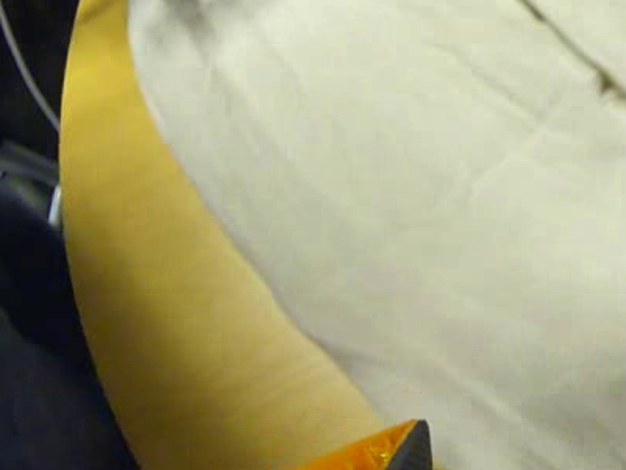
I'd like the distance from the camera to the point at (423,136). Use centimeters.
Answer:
It's 24.2 cm away.
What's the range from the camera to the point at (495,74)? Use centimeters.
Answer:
Looks like 24.8 cm.
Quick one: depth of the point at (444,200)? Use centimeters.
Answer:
Roughly 22.3 cm.
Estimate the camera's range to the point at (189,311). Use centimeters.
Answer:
Close to 24.2 cm.
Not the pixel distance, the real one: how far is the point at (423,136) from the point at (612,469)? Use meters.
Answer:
Approximately 0.195 m.
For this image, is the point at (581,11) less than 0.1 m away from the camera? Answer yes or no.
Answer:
no
